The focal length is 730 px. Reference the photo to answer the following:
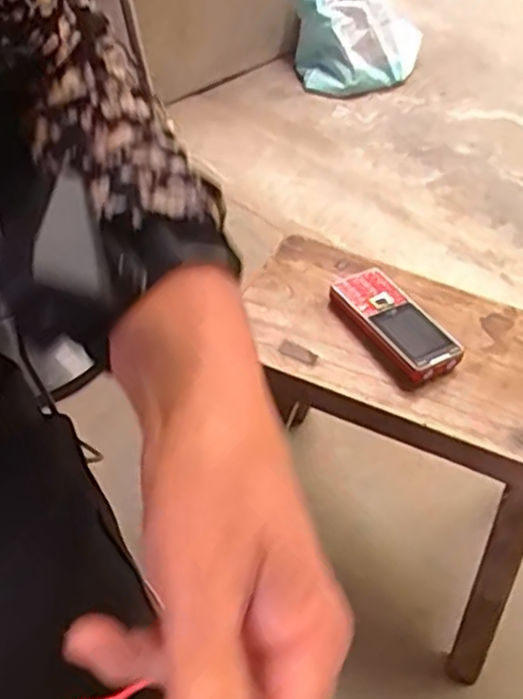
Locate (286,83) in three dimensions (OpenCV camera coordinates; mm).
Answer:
(55, -599, 1674)

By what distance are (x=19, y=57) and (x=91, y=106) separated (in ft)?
0.111

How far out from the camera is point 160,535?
0.212m

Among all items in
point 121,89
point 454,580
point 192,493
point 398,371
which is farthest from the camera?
point 454,580

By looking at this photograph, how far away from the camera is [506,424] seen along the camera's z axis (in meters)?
0.593

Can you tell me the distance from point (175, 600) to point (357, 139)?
58.28 inches

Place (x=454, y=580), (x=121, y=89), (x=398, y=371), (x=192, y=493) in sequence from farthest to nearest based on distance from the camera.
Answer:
(x=454, y=580), (x=398, y=371), (x=121, y=89), (x=192, y=493)

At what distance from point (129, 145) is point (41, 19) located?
5.9 centimetres

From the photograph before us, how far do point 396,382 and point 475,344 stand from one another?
10.0 cm

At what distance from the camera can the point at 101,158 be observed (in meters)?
0.306

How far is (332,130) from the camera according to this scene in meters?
1.592

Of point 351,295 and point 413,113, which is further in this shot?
point 413,113

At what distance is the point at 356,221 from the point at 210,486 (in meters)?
1.261

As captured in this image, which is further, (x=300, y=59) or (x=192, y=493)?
(x=300, y=59)

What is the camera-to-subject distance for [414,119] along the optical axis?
168.3 cm

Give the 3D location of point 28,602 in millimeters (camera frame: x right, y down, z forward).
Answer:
(-101, 110, 315)

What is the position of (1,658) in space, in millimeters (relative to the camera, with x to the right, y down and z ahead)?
(-112, 134, 311)

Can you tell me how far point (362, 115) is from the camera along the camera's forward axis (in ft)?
5.248

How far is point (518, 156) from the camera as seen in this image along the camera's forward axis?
5.443 ft

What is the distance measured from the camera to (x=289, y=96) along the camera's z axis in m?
1.654

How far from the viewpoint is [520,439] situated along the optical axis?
23.04 inches

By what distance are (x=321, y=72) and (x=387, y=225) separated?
48.2 cm

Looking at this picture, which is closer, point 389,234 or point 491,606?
point 491,606
